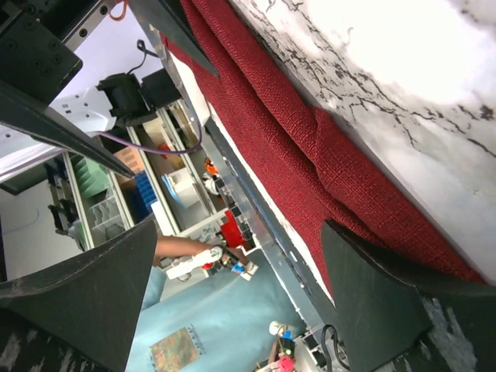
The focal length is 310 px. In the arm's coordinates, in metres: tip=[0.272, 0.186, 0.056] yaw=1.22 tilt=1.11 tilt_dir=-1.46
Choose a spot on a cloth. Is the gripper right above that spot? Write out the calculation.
Cloth: at (269, 122)
Going straight down, the gripper lands at: (298, 193)
Error right in the picture ~ -0.030 m
Error up in the picture ~ 0.027 m
Picture right, in the arm's axes = (cos(yaw), sin(yaw)) = (cos(1.22), sin(1.22)) = (0.344, 0.939)
Picture up, in the arm's axes = (-sin(yaw), cos(yaw)) = (-0.939, 0.344)
Move = error right * picture right + error up * picture up = -0.030 * (0.344, 0.939) + 0.027 * (-0.939, 0.344) = (-0.036, -0.019) m
Goal = tip + move = (0.272, 0.186) + (-0.036, -0.019) = (0.236, 0.167) m
Distance to move = sqrt((-0.036)**2 + (-0.019)**2) = 0.041 m
Lined up (within 0.02 m)? 0.041 >= 0.02, so no
